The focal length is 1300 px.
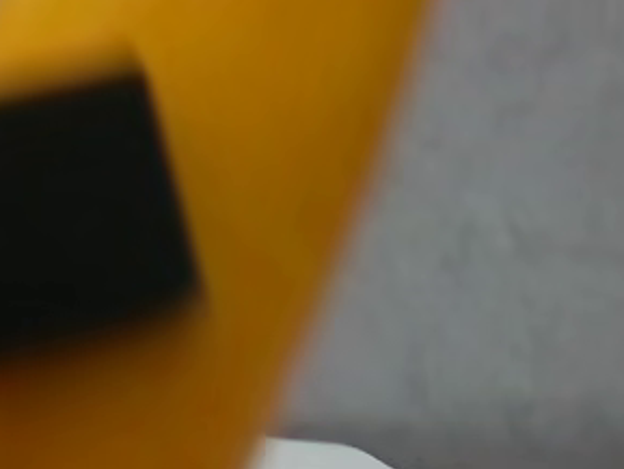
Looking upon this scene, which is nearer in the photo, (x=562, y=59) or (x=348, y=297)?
(x=562, y=59)

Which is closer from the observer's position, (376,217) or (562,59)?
(562,59)

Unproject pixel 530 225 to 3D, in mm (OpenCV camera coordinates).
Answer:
(95, -4, 573)

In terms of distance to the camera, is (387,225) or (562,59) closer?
(562,59)

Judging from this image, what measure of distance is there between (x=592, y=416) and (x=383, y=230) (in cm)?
12.7

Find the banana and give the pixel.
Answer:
(201, 24)

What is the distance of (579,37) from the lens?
0.532m

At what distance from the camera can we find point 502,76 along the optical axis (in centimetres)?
55.5

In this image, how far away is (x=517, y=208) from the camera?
573 mm

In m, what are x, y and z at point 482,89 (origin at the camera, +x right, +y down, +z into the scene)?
(0.073, -0.062, 0.563)

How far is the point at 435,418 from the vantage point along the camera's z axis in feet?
2.093

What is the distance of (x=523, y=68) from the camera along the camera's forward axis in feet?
1.802

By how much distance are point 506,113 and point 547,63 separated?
0.029 m

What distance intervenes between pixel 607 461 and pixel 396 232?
14.2 cm

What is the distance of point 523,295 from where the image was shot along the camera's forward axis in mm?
588

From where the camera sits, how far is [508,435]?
619mm

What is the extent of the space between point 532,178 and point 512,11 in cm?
7.1

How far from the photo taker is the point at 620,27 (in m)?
0.522
